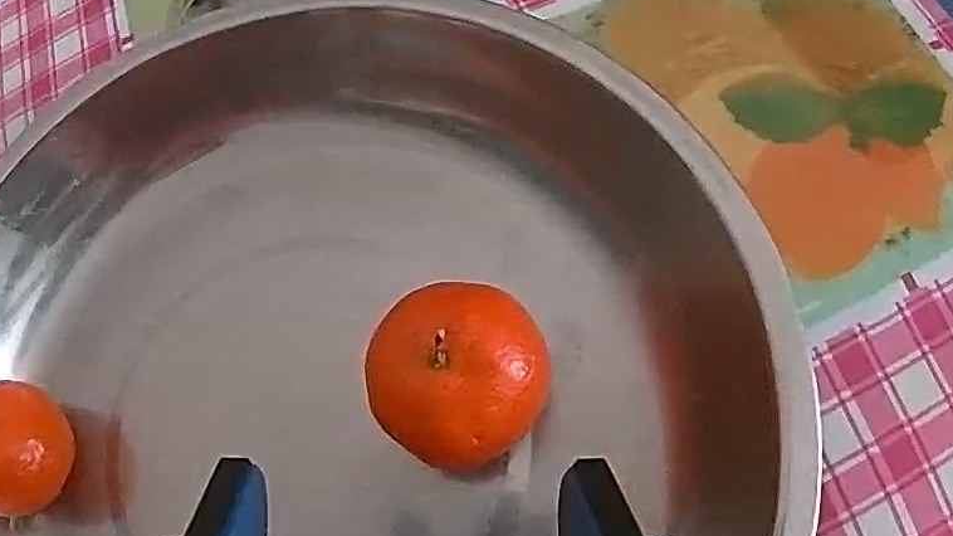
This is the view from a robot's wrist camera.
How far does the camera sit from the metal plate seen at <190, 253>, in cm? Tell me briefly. Estimated at 21.8 cm.
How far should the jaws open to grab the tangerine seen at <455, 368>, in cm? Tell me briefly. Approximately 3.9 cm.
